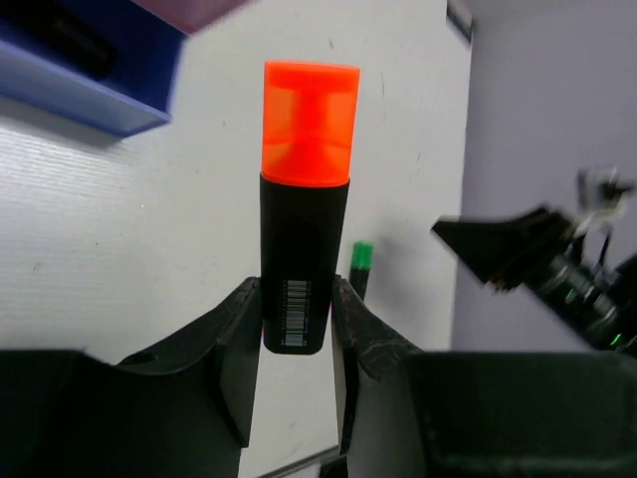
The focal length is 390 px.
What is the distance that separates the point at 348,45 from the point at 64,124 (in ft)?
1.134

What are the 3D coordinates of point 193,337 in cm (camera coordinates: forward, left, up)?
(8.8, 2.6, -2.1)

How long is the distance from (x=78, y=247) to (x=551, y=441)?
1.000 feet

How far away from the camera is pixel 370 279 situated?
0.531 meters

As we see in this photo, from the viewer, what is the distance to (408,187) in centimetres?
59.3

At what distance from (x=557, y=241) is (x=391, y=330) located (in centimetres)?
35.4

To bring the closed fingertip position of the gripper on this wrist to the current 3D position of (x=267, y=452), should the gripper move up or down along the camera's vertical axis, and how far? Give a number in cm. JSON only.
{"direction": "down", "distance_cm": 20.4}

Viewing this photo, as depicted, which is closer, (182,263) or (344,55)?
(182,263)

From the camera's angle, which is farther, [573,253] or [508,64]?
[508,64]

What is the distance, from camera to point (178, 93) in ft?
1.057

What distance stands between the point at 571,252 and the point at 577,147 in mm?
373

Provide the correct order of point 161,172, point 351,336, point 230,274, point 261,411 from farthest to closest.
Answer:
point 261,411 > point 230,274 > point 161,172 > point 351,336

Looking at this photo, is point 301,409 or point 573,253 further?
point 301,409

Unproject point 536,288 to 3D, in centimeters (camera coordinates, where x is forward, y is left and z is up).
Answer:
(38.8, -22.6, -4.5)

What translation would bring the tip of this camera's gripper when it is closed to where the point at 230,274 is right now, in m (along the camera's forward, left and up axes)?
(0.217, 0.070, -0.013)

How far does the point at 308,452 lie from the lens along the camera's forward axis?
1.488 ft

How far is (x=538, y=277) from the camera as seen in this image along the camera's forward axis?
38.3 cm

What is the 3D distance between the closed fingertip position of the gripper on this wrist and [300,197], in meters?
0.048

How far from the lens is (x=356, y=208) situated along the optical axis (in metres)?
0.502

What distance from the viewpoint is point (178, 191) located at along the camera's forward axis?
12.84 inches

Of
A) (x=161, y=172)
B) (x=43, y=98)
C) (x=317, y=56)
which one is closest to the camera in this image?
(x=43, y=98)

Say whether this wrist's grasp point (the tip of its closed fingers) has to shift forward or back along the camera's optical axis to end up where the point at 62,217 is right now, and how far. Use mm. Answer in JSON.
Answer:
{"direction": "forward", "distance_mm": 116}

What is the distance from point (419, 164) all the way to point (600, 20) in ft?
1.318

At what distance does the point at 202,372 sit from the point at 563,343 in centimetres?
72.7

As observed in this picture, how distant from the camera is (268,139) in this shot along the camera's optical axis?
0.344ft

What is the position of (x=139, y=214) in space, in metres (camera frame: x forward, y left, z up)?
(0.303, 0.133, 0.022)

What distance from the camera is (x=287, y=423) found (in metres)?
0.427
